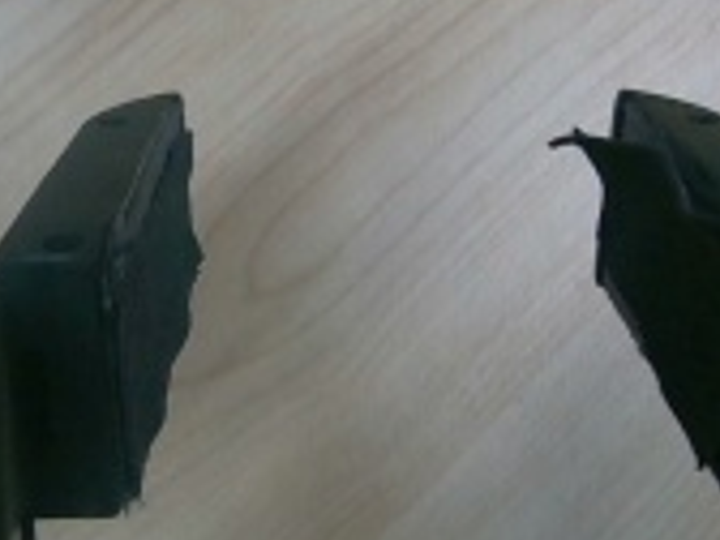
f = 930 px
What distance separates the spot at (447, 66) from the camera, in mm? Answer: 168 mm
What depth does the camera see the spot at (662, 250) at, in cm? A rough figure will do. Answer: 10 cm
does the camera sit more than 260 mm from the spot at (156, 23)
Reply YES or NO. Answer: NO
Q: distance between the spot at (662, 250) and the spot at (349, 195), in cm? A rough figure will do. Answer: 8 cm
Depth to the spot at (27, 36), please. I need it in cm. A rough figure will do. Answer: 16 cm
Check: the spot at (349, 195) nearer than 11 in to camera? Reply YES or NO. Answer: YES
